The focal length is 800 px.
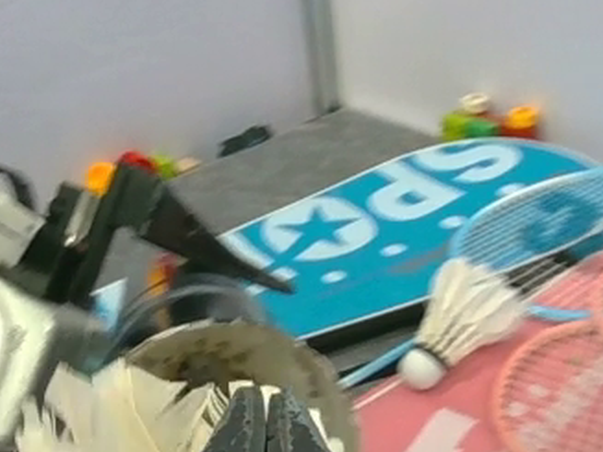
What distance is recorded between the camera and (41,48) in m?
0.842

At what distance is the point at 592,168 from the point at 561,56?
121 millimetres

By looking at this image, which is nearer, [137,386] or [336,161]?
[137,386]

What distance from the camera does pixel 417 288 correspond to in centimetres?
61.1

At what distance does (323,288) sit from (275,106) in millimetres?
461

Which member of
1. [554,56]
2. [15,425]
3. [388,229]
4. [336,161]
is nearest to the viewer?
[15,425]

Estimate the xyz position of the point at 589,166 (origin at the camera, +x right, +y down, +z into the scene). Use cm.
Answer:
(26.0, -5.2, 73.8)

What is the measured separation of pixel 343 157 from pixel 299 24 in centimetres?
23.3

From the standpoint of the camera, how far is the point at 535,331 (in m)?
0.543

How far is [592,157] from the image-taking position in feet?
2.612

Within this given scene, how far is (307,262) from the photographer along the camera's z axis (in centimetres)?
67.6

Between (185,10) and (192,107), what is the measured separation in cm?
11.2

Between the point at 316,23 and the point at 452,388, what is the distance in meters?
0.636

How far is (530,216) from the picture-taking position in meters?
0.674

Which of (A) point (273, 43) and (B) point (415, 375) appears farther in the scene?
(A) point (273, 43)

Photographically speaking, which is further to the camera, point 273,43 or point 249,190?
point 273,43

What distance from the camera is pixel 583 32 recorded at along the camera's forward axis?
0.758 metres

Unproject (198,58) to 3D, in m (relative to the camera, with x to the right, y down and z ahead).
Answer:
(-0.122, -0.195, 0.958)

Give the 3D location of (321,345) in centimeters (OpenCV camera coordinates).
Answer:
(1.5, 8.8, 57.8)

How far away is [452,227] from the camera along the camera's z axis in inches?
27.35

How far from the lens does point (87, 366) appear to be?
0.217m

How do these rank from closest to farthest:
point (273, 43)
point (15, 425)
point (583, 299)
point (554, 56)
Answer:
point (15, 425) → point (583, 299) → point (554, 56) → point (273, 43)

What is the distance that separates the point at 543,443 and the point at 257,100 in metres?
0.667
